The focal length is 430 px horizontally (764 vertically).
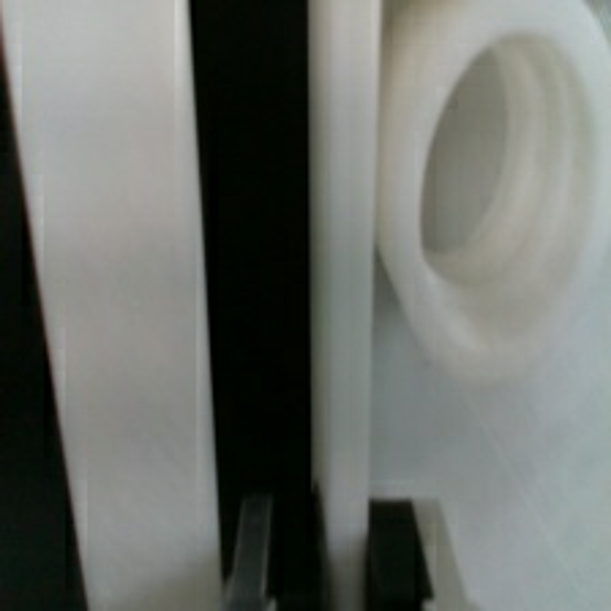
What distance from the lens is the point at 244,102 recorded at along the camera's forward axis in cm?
8.7

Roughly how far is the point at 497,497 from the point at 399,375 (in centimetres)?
3.2

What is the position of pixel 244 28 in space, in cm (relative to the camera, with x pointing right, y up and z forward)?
(-1.3, 3.0, 8.5)

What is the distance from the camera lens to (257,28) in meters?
0.085

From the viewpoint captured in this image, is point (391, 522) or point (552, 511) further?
point (552, 511)

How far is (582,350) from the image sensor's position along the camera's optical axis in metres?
0.099

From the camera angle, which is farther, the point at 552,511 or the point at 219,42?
the point at 552,511

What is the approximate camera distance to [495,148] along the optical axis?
0.084 meters

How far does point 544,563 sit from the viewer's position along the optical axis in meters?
0.109

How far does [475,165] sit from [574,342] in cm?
3.7

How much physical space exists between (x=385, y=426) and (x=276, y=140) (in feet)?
0.139

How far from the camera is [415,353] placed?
0.093 metres

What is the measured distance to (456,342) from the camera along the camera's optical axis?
73 millimetres

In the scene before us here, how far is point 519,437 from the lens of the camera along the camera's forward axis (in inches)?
3.97

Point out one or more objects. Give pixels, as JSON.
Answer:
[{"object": "round socket", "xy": [505, 192]}]

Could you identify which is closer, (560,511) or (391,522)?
(391,522)

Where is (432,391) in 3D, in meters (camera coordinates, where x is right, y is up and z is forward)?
(0.027, -0.011, 0.095)

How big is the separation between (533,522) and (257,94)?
0.087 m
